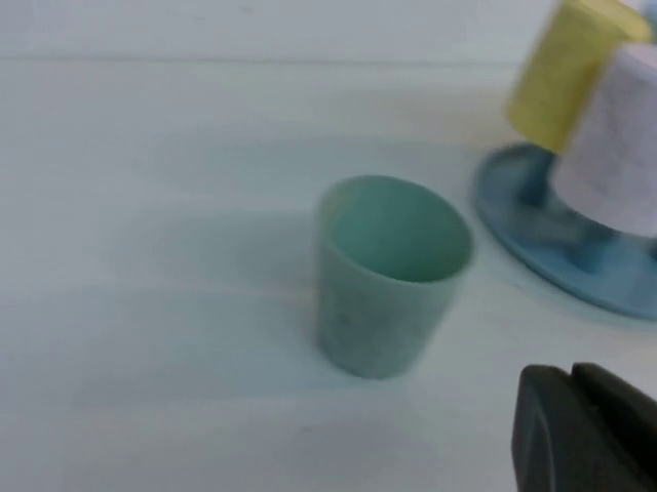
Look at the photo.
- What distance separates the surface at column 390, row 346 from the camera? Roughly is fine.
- approx. 32 cm
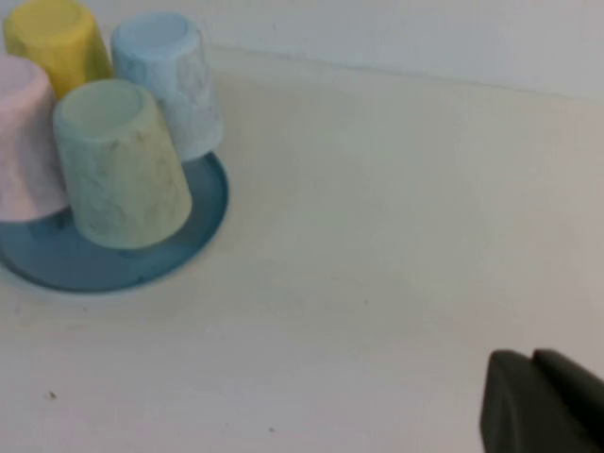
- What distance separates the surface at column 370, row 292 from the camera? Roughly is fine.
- approx. 42 cm
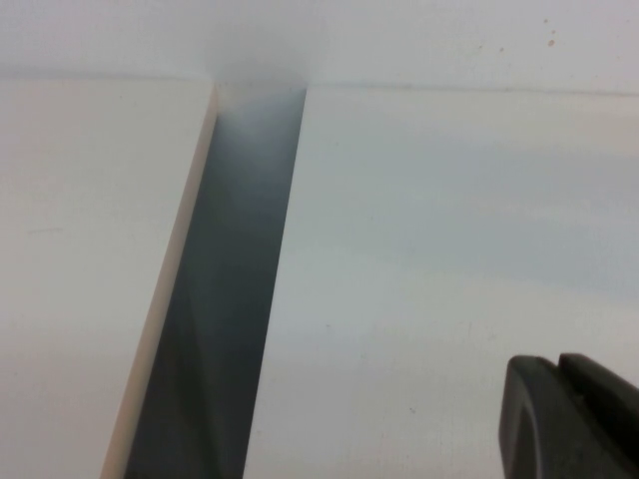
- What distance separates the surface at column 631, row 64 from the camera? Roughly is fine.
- approx. 58 cm
